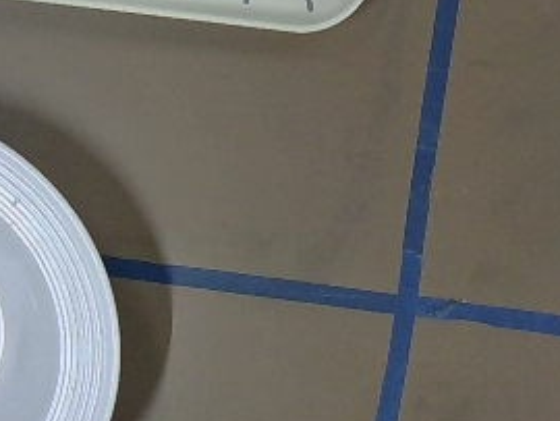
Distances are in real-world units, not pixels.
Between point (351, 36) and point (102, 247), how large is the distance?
15.6cm

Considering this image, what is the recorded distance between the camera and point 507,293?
0.461 m

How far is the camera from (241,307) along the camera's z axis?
1.536 ft

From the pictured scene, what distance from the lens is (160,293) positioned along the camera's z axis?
18.47 inches

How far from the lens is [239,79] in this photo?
0.452m

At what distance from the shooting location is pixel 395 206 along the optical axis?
0.458 metres

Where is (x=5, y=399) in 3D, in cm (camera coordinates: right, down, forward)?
(-13.1, 9.0, 46.8)

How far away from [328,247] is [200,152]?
0.076 meters

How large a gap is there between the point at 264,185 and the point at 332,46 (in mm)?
73

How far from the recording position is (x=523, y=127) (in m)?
0.449

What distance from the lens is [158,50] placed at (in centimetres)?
45.2

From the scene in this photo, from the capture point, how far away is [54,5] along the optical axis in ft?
1.478

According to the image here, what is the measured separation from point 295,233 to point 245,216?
0.025 m

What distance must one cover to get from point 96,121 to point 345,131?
0.386 ft

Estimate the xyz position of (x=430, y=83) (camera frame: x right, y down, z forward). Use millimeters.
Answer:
(71, -60, 448)

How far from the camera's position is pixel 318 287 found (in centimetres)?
46.5

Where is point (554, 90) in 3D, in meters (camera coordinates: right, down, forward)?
(0.129, -0.057, 0.446)

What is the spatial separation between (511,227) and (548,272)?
29 mm
